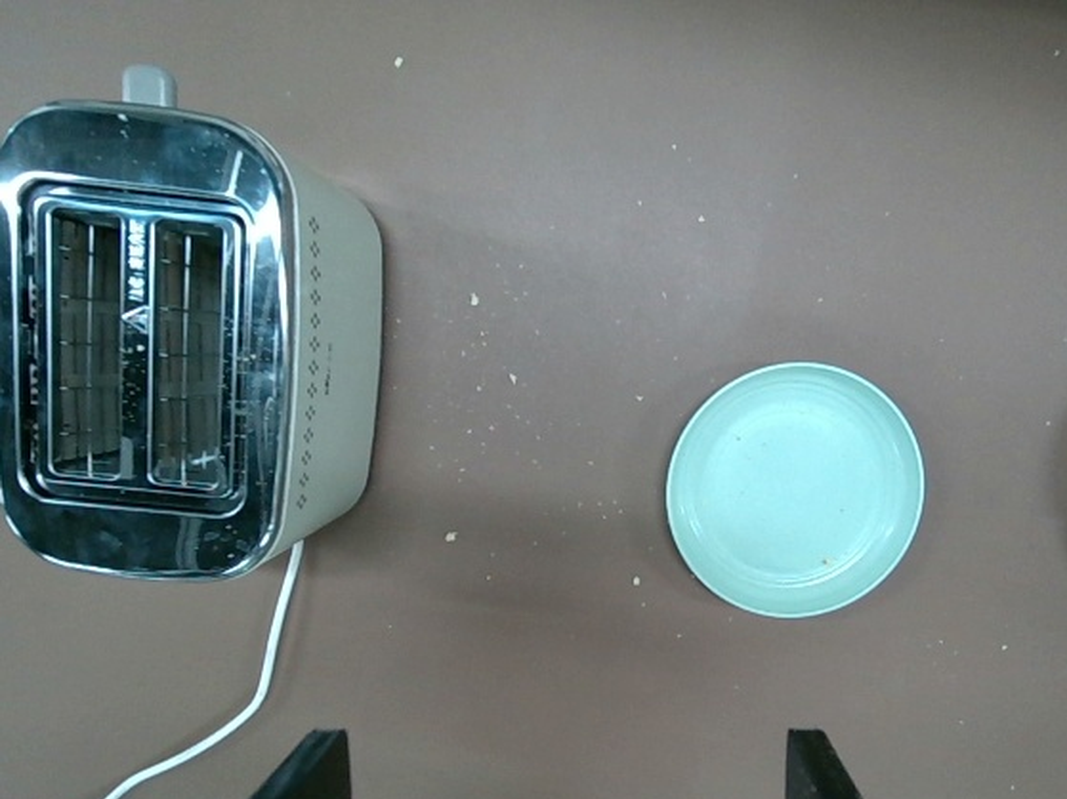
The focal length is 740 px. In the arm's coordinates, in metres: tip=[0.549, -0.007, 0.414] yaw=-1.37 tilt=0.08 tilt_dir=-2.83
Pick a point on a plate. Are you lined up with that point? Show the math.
Plate: pixel (795, 485)
Spot straight below the gripper: (598, 453)
Error right in the picture ≈ 0.152 m
Error up in the picture ≈ -0.028 m
Picture right, in the arm's axes = (cos(yaw), sin(yaw)) = (cos(-1.37), sin(-1.37)) = (0.199, -0.980)
Picture up, in the arm's axes = (-sin(yaw), cos(yaw)) = (0.980, 0.199)
Move = error right × picture right + error up × picture up = 0.152 × (0.199, -0.980) + (-0.028) × (0.980, 0.199) = (0.003, -0.155) m
Goal = tip + move = (0.549, -0.007) + (0.003, -0.155) = (0.552, -0.162) m
Length of the move = √(0.003² + (-0.155)²) = 0.155 m
Lined up (within 0.02 m)? 0.155 ≥ 0.02, so no
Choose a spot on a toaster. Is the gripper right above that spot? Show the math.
Toaster: pixel (193, 281)
Spot straight below the gripper: (598, 453)
Error right in the picture ≈ -0.220 m
Error up in the picture ≈ 0.125 m
Picture right, in the arm's axes = (cos(yaw), sin(yaw)) = (cos(-1.37), sin(-1.37)) = (0.199, -0.980)
Picture up, in the arm's axes = (-sin(yaw), cos(yaw)) = (0.980, 0.199)
Move = error right × picture right + error up × picture up = -0.220 × (0.199, -0.980) + 0.125 × (0.980, 0.199) = (0.079, 0.240) m
Goal = tip + move = (0.549, -0.007) + (0.079, 0.240) = (0.628, 0.233) m
Length of the move = √(0.079² + 0.240²) = 0.253 m
Lined up (within 0.02 m)? 0.253 ≥ 0.02, so no
